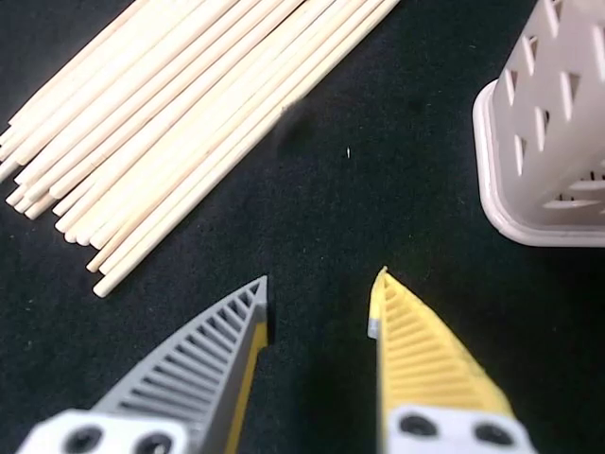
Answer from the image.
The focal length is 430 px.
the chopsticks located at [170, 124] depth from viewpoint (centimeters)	18.7
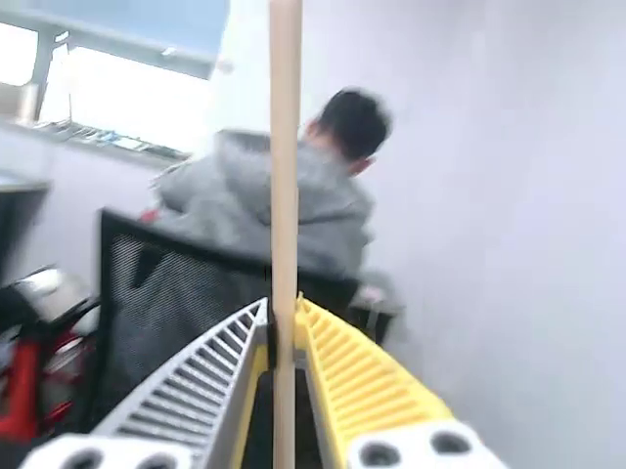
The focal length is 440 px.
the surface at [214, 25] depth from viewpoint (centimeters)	200.0
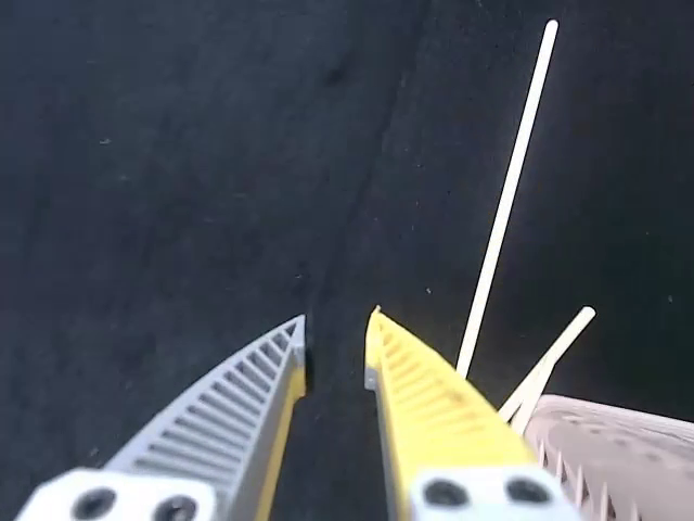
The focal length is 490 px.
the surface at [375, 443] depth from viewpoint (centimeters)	22.6
